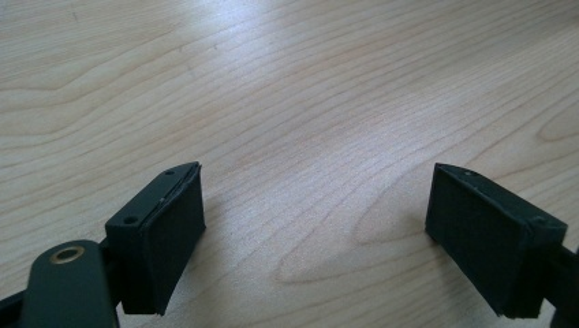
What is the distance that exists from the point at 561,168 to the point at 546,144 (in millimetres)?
11

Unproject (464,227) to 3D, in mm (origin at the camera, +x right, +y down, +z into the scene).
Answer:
(43, 16, 72)

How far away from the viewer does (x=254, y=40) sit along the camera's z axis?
0.15m

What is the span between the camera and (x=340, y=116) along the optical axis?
12.5 cm

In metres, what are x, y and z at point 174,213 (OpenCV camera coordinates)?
(-0.027, 0.012, 0.070)

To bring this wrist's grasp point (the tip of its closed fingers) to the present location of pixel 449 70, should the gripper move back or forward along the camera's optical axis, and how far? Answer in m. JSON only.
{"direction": "forward", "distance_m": 0.024}

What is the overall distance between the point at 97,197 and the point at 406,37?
0.508ft

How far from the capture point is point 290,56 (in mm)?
141

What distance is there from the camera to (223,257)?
0.10 metres

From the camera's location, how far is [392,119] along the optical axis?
0.406 feet

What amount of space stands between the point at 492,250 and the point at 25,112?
0.17m

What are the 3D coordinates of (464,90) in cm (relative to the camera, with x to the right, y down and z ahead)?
(7.8, -3.3, 13.2)

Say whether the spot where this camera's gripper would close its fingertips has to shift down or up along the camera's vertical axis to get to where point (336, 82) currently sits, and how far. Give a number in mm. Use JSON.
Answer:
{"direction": "up", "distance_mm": 44}

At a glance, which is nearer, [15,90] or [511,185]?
[511,185]

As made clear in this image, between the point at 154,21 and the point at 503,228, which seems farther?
the point at 154,21

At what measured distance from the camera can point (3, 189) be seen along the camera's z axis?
10.8cm

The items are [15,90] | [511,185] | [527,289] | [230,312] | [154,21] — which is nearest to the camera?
[527,289]

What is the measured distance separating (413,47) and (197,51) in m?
0.10

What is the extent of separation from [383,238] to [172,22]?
14.6cm

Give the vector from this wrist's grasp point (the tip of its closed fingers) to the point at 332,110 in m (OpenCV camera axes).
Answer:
(0.009, -0.030, 0.013)

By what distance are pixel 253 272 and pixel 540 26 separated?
0.19 meters

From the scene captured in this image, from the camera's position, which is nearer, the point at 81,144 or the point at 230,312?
the point at 230,312

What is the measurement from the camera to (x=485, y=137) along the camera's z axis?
120mm

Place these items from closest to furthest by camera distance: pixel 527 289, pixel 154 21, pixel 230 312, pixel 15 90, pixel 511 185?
1. pixel 527 289
2. pixel 230 312
3. pixel 511 185
4. pixel 15 90
5. pixel 154 21

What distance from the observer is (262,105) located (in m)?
0.13

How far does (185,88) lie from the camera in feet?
0.43

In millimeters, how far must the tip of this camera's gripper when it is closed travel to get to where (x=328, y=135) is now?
21
